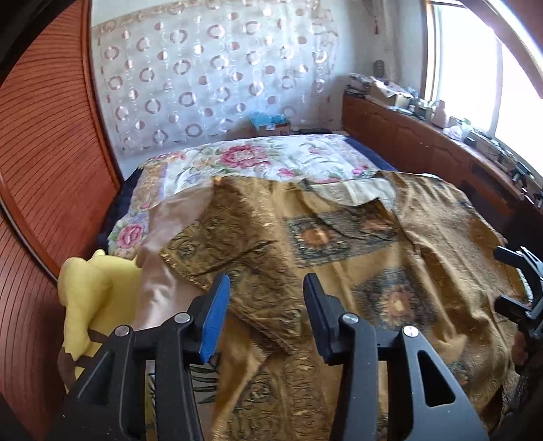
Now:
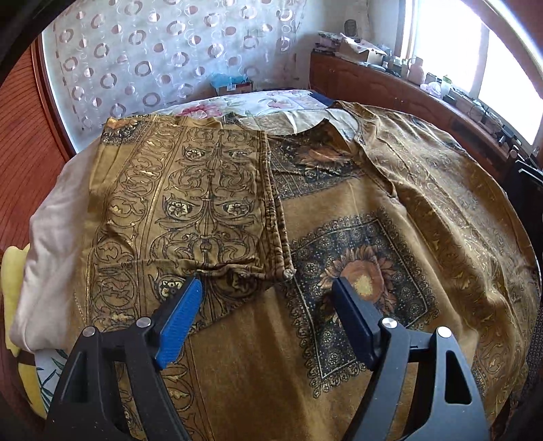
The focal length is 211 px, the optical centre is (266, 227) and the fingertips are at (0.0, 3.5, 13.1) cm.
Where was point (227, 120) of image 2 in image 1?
[305, 187]
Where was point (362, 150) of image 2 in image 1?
[398, 219]
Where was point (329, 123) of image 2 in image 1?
[378, 201]
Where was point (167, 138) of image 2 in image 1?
[268, 203]
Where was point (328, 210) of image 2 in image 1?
[380, 263]
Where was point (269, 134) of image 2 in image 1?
[338, 204]
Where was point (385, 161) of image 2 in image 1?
[413, 227]
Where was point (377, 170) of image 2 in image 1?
[406, 235]
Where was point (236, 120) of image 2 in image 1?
[311, 187]
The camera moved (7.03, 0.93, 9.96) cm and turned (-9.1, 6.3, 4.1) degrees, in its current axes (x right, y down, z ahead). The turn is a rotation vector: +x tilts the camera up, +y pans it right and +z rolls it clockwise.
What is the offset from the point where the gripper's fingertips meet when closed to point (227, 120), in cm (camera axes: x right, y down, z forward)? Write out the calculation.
In image 1: (305, 187)
Lens distortion: too large to triangulate
Estimated depth ≈ 23.5 cm
Right of the camera ≈ -4.9 cm
Down from the camera ≈ -13.3 cm
From the fingertips = (right, down, depth) − fingertips = (-4.9, -13.3, 23.5) − (0.0, 3.5, 13.1) = (-4.9, -16.8, 10.4) cm
Between the fingers? no
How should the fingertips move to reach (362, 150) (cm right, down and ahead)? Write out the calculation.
In image 1: (398, 219)
Lens distortion: too large to triangulate
Estimated depth ≈ 18.4 cm
Right of the camera ≈ 9.6 cm
Down from the camera ≈ -7.7 cm
From the fingertips = (right, down, depth) − fingertips = (9.6, -7.7, 18.4) − (0.0, 3.5, 13.1) = (9.6, -11.2, 5.3) cm
Between the fingers? no
